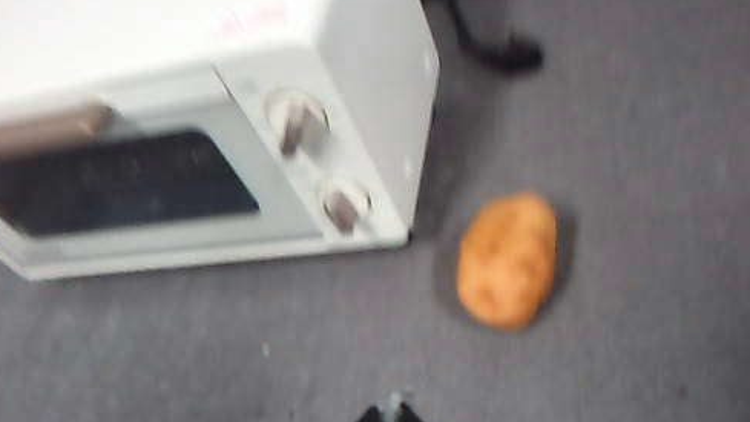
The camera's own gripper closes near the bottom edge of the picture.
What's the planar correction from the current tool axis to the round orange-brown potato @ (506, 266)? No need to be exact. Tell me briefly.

The gripper should go 71 millimetres right and 71 millimetres down.

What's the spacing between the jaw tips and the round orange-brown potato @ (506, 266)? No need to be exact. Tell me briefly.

About 309 millimetres from the round orange-brown potato @ (506, 266).

